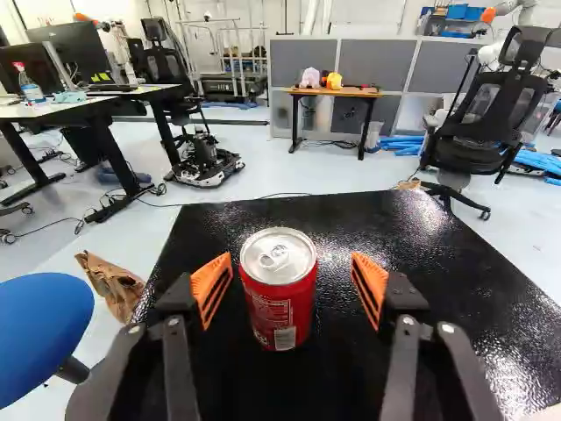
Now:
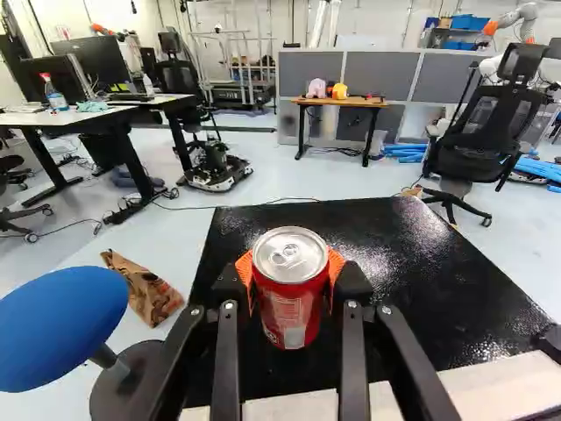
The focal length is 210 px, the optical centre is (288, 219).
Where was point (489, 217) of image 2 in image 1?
[488, 210]
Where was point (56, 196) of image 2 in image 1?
[37, 194]
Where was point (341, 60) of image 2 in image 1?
[335, 49]
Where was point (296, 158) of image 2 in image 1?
[290, 151]
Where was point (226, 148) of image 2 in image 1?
[215, 141]
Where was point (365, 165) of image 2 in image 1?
[360, 158]
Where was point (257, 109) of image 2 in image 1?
[249, 101]
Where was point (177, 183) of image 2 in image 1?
[164, 179]
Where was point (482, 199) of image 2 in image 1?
[480, 192]
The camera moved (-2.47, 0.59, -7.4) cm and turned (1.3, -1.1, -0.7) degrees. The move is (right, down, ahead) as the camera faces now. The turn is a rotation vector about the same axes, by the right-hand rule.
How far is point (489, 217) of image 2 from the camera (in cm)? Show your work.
Same point in image 1: (488, 210)
Lens distortion: small
With the camera's turn undone = (488, 210) rotated by (-1.3, 1.1, 0.7) degrees = (496, 217)
Disparity in x = 496 - 489 = 7 px, too small to triangulate
Depth: about 164.9 cm
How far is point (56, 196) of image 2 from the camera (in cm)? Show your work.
Same point in image 1: (37, 194)
Lens distortion: too large to triangulate
Depth: about 207.2 cm
